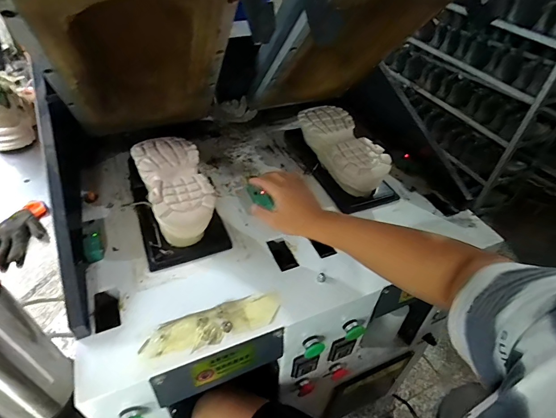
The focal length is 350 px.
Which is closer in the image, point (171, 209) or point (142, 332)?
point (142, 332)

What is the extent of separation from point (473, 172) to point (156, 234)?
1.833 meters

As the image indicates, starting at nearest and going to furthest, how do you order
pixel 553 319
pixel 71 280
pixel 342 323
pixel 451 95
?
1. pixel 553 319
2. pixel 71 280
3. pixel 342 323
4. pixel 451 95

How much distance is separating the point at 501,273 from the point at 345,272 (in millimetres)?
287

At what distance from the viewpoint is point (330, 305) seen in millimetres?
586

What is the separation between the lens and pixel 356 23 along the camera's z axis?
27.28 inches

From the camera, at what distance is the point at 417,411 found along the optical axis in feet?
4.306

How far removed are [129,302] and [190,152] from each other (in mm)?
319

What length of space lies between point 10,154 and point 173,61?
84.8cm

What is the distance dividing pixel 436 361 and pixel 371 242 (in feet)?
3.943

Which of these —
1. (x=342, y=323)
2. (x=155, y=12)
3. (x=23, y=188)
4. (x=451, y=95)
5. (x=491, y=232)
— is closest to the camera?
(x=155, y=12)

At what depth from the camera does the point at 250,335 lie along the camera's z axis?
0.537 meters

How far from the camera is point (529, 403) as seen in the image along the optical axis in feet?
0.775

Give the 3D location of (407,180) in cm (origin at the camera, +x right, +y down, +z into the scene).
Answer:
(31.4, -6.8, 84.3)

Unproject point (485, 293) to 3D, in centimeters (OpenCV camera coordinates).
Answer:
(21.6, 8.8, 36.1)

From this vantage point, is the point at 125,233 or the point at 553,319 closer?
the point at 553,319

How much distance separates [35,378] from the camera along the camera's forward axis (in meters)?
0.498

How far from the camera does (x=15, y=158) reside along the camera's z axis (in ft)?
3.729

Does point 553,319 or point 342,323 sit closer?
point 553,319

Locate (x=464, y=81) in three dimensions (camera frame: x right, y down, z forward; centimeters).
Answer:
(107.7, -73.3, 200.0)

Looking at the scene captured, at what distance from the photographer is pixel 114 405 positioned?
1.640ft

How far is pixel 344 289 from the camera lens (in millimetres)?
610

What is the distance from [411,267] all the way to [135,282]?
1.466ft
